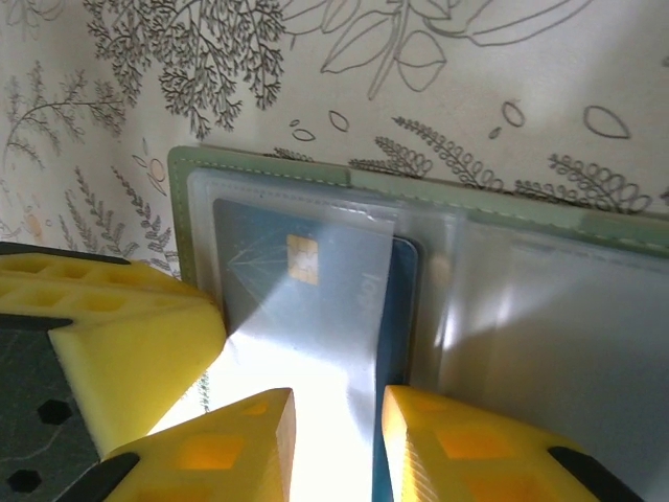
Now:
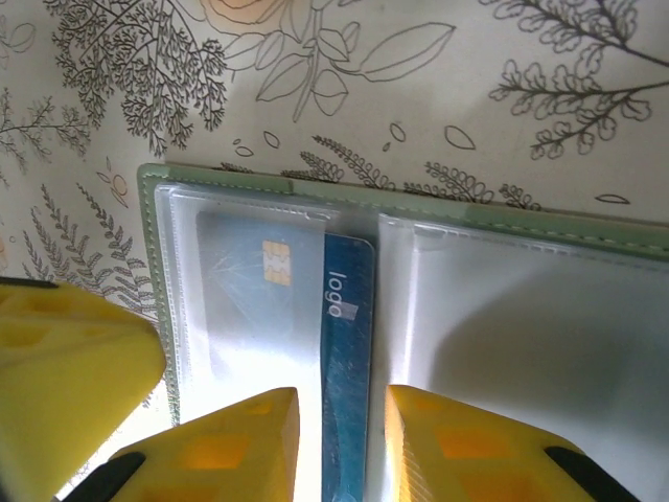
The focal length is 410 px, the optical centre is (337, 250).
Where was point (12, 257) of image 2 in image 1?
[48, 241]
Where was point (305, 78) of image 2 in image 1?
[388, 43]
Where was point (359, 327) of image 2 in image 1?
moved
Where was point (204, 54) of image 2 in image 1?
[257, 16]
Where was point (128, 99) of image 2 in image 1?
[166, 72]
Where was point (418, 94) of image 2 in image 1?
[549, 63]
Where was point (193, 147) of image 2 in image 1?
[242, 129]
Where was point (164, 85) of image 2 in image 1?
[208, 54]
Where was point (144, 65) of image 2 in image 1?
[185, 31]
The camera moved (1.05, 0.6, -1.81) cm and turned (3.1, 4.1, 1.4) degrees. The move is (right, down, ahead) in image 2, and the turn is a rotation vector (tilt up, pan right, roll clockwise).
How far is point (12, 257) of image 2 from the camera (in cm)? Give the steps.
Same point in image 1: (48, 241)
Lens distortion: small
With the camera's turn undone = (48, 241) rotated by (-3.1, -4.1, -1.4) degrees = (2, 271)
Disparity in y = 271 - 257 = 14 px
Pixels from centre = 271 - 250 = 21 px
Depth = (focal length * move down - pixels from centre * move ahead) / disparity = (410 * 0.6 - 21 * (-1.81)) / 14 = (246 - (-38.01)) / 14 = 284.01 / 14 = 20.3 cm
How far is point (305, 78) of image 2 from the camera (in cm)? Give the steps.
Same point in image 1: (388, 43)
Lens distortion: small
With the camera's turn undone = (388, 43) rotated by (-3.1, -4.1, -1.4) degrees = (353, 70)
Disparity in x = 353 - 305 = 48 px
Pixels from centre = 353 - 337 = 16 px
Depth = (focal length * move right - pixels from centre * move ahead) / disparity = (410 * 1.05 - 16 * (-1.81)) / 48 = (430.5 - (-28.96)) / 48 = 459.46 / 48 = 9.6 cm
